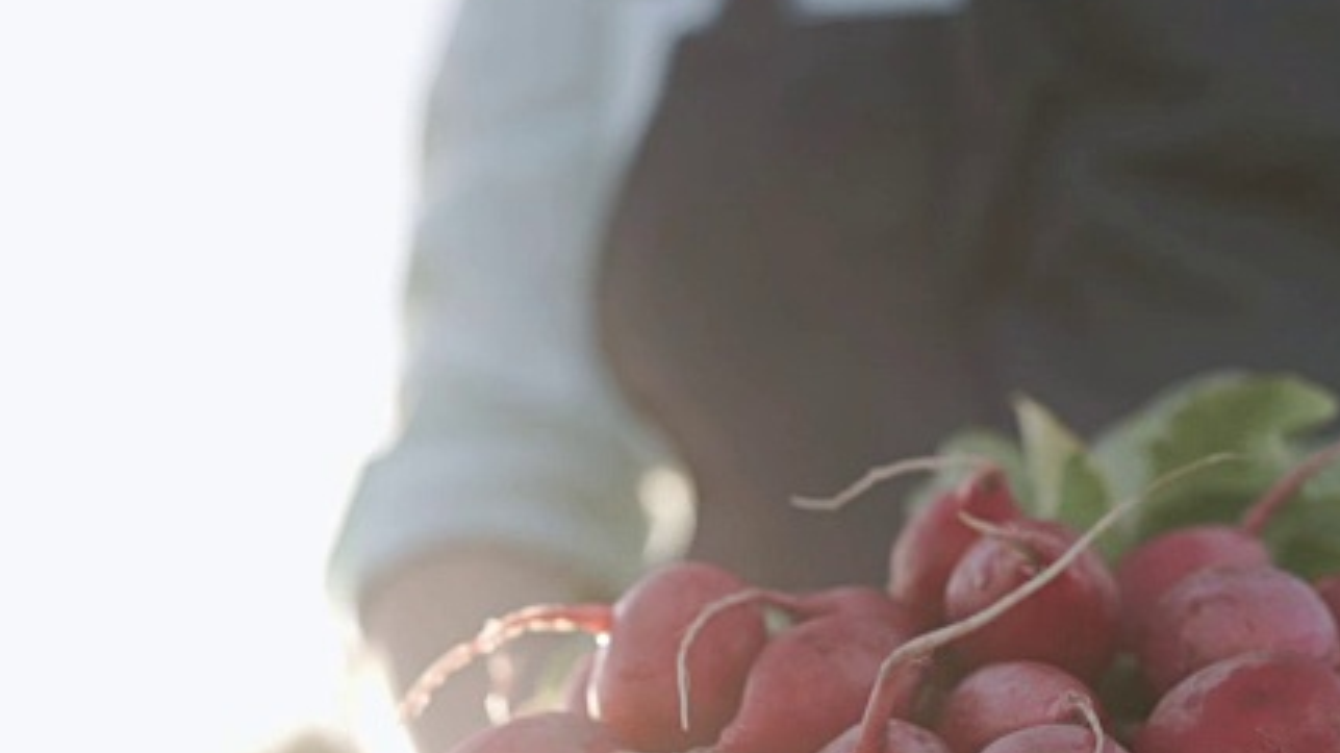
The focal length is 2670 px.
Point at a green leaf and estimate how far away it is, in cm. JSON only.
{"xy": [1210, 432], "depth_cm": 66.3}
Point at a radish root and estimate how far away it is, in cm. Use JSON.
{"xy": [1001, 604], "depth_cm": 50.5}
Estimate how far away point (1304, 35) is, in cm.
79.3
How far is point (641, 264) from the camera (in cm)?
83.0
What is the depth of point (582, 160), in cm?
88.0
